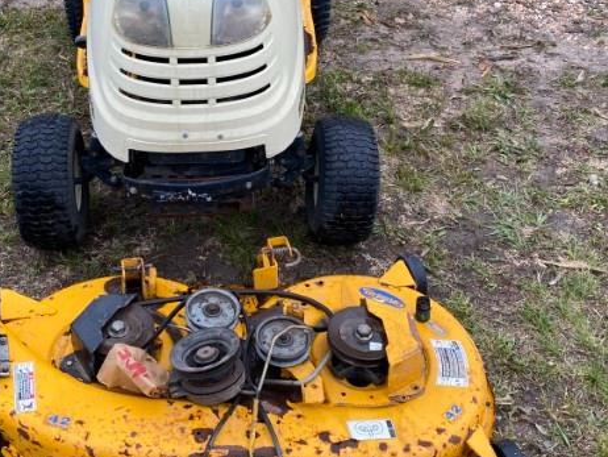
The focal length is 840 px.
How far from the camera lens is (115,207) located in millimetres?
3285

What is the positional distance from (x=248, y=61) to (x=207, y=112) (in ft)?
0.63

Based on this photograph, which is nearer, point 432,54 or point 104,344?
point 104,344

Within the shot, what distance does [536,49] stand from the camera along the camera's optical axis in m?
4.56

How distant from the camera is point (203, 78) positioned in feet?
7.84

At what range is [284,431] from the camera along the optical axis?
2.21 metres

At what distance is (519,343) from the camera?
2898 mm

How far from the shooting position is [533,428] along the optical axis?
2637mm

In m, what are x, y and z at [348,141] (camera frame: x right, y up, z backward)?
(0.15, 0.30, -2.89)

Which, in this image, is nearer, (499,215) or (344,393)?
(344,393)

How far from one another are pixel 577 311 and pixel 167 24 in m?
1.73

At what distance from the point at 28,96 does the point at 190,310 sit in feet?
6.60

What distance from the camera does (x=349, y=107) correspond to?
156 inches

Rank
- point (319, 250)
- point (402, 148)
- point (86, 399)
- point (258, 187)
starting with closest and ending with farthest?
point (86, 399) < point (258, 187) < point (319, 250) < point (402, 148)

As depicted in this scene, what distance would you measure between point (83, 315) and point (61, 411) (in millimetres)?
272

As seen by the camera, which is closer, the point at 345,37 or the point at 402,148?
the point at 402,148

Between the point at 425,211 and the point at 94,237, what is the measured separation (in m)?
1.31

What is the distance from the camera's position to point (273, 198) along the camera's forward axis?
338 cm

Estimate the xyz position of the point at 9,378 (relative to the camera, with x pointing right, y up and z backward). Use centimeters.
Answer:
(-80, -41, -226)

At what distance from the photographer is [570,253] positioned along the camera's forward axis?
3.29m

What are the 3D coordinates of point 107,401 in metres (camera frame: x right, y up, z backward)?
(-0.52, -0.46, -2.23)

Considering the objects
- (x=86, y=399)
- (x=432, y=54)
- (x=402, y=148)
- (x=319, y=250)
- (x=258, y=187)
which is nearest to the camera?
(x=86, y=399)

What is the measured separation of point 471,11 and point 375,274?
2.39 m
